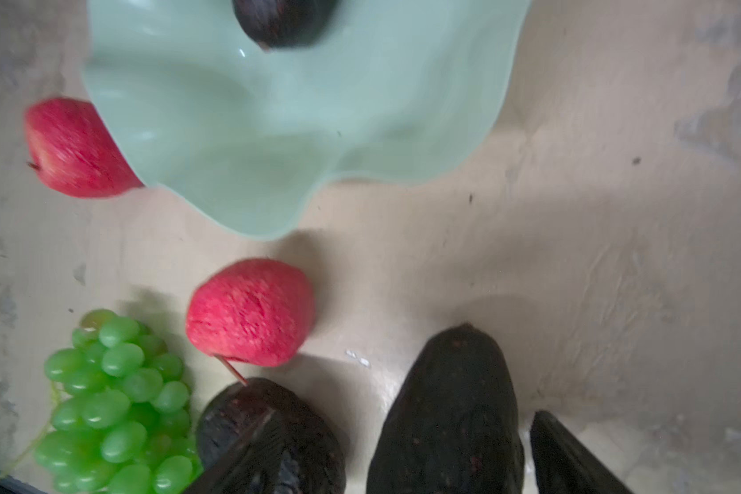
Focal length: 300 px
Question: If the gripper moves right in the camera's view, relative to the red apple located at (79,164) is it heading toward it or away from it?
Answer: away from it

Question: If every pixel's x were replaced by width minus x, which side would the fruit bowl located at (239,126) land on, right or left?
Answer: right

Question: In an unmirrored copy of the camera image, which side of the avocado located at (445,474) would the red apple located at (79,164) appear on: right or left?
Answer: left

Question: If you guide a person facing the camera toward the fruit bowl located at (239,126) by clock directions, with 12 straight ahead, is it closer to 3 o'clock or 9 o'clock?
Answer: 3 o'clock

